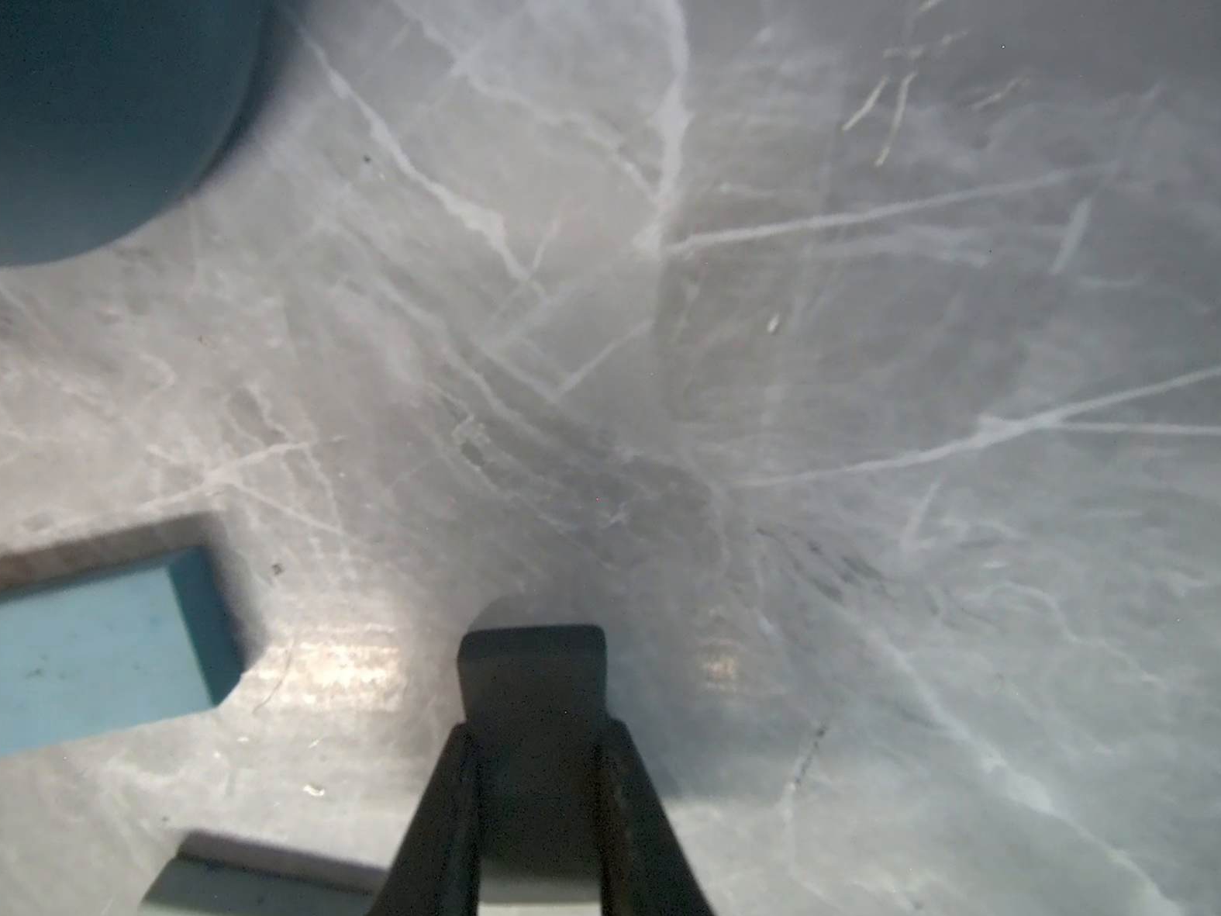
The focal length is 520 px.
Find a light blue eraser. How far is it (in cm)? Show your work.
Pixel: (60, 661)
Endpoints: (61, 579), (96, 733)
Apparent size = √((96 − 61)² + (733 − 579)²) = 158 px
True size ≈ 2.5 cm
Depth = focal length × true size ÷ apparent size = 520 × 2.5 ÷ 158 = 8.2 cm
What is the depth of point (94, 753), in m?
0.099
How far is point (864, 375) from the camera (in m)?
0.088
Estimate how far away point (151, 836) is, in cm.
10.2
